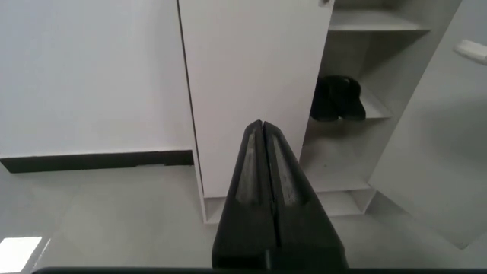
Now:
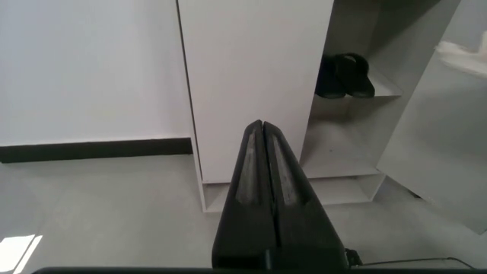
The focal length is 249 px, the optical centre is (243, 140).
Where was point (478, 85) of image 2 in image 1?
[458, 115]
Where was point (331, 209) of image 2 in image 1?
hidden
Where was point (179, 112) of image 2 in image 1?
[181, 126]
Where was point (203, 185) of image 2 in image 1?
[204, 198]
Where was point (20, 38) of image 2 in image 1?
[33, 59]
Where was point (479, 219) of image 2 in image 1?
[461, 236]
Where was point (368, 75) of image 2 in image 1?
[360, 97]
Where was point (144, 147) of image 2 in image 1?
[147, 158]
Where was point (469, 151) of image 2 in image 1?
[451, 174]
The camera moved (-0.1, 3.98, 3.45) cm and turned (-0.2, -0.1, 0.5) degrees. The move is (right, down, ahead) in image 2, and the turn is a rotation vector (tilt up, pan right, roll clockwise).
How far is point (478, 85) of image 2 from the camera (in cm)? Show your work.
Same point in image 1: (458, 115)
Lens distortion: small
Without the rotation = (458, 115) rotated by (0.2, 0.1, -0.5) degrees = (459, 112)
Shift in y = 112 − 85 = 27 px
Pixels from centre = 112 − 140 = -28 px
Depth = (focal length × move down − pixels from centre × move ahead) ÷ shift = (249 × 3.98 − (-28) × 3.45) ÷ 27 = (991.02 − (-96.6)) ÷ 27 = 1087.62 ÷ 27 = 40.3 cm
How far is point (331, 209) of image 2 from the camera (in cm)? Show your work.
Same point in image 1: hidden, so can't triangulate
Estimated depth ≈ 66.9 cm
